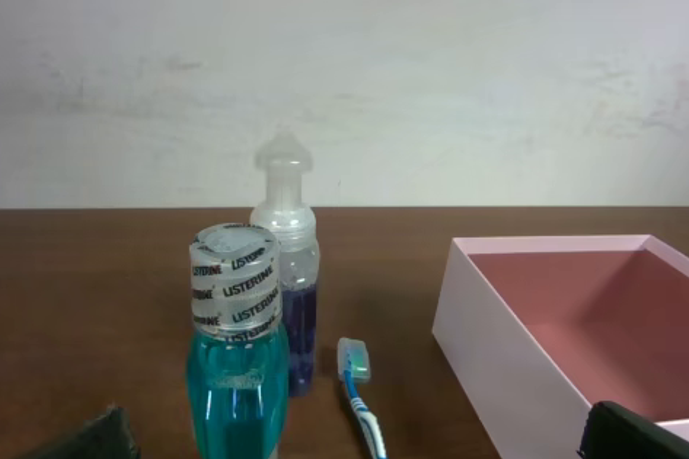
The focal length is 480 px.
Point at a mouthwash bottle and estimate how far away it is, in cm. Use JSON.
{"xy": [238, 359], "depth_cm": 16.6}
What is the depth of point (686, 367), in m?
0.383
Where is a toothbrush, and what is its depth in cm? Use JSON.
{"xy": [351, 348], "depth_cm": 36.7}
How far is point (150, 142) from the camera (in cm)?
54.8
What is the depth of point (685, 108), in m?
0.693
